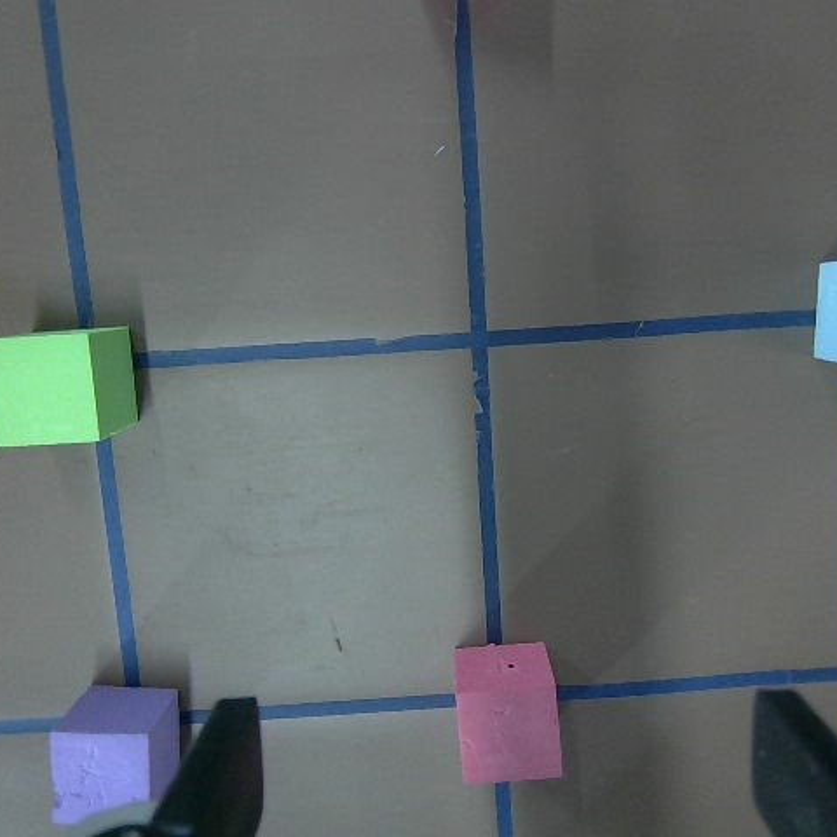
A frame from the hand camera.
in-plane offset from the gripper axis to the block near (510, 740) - Right: 2.7 centimetres / down: 16.6 centimetres.
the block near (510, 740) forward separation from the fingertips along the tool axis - 30.2 centimetres.
